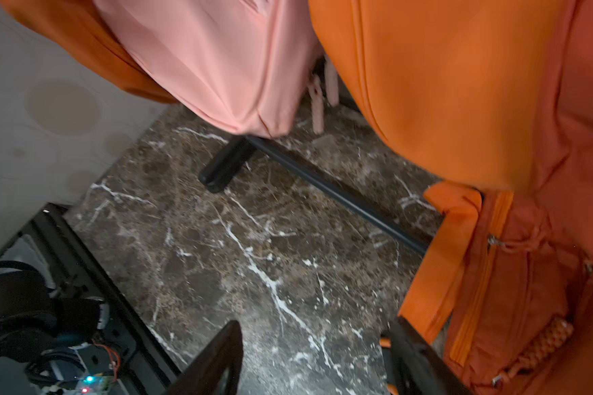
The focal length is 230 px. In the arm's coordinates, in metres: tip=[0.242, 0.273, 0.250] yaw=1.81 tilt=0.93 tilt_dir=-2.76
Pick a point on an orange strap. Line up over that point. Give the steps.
Orange strap: at (429, 302)
Going straight down, the gripper lands at: (350, 324)
Offset right in the image ~ 0.099 m
Offset up in the image ~ 0.023 m
Image right, in the arm's axes = (cos(yaw), sin(yaw)) = (cos(1.81), sin(1.81)) = (-0.237, 0.972)
Image up, in the arm's axes = (-sin(yaw), cos(yaw)) = (-0.972, -0.237)
Move = offset right * image right + offset up * image up = 0.099 * (-0.237, 0.972) + 0.023 * (-0.972, -0.237) = (-0.046, 0.091) m
Goal = tip + move = (0.242, 0.273) + (-0.046, 0.091) = (0.196, 0.364) m
Distance to move = sqrt((-0.046)**2 + 0.091**2) = 0.102 m
Lined up already (within 0.02 m)? 0.102 >= 0.02, so no
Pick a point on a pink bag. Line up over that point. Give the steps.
Pink bag: at (232, 54)
Going straight down, the gripper lands at: (350, 324)
Offset right in the image ~ -0.078 m
Offset up in the image ~ 0.202 m
Image right, in the arm's axes = (cos(yaw), sin(yaw)) = (cos(1.81), sin(1.81)) = (-0.237, 0.972)
Image up, in the arm's axes = (-sin(yaw), cos(yaw)) = (-0.972, -0.237)
Move = offset right * image right + offset up * image up = -0.078 * (-0.237, 0.972) + 0.202 * (-0.972, -0.237) = (-0.178, -0.124) m
Goal = tip + move = (0.242, 0.273) + (-0.178, -0.124) = (0.064, 0.149) m
Distance to move = sqrt((-0.178)**2 + (-0.124)**2) = 0.217 m
Lined up already (within 0.02 m)? 0.217 >= 0.02, so no
